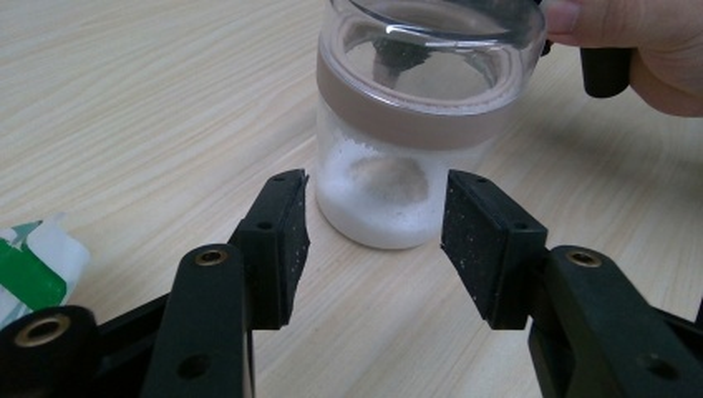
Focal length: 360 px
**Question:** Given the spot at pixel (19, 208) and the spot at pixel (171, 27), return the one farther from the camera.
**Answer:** spot at pixel (171, 27)

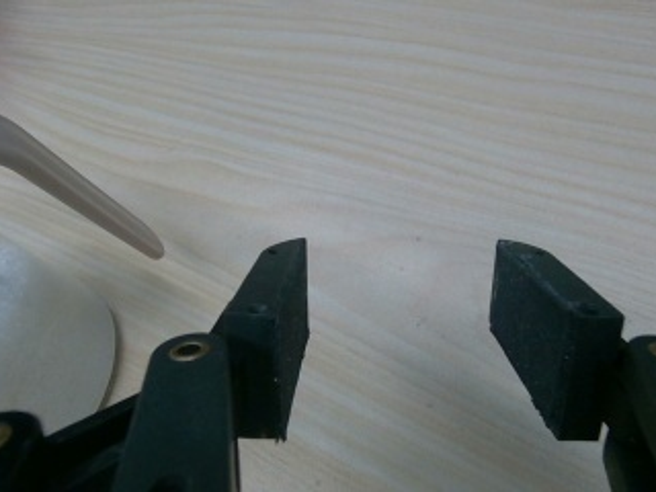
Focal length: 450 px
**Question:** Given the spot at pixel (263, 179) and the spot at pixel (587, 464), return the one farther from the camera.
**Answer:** spot at pixel (263, 179)

